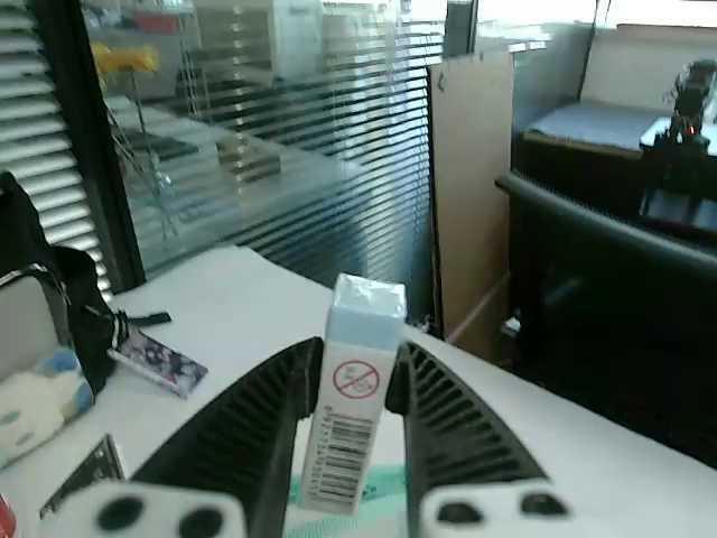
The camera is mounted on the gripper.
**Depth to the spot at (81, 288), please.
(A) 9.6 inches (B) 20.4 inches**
B

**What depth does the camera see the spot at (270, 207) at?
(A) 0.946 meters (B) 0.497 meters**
A

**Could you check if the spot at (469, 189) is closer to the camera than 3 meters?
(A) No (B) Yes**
B

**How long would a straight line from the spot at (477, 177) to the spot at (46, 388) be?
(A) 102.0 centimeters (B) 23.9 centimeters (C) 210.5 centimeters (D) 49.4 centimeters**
A

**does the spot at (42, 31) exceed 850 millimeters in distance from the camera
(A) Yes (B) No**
B

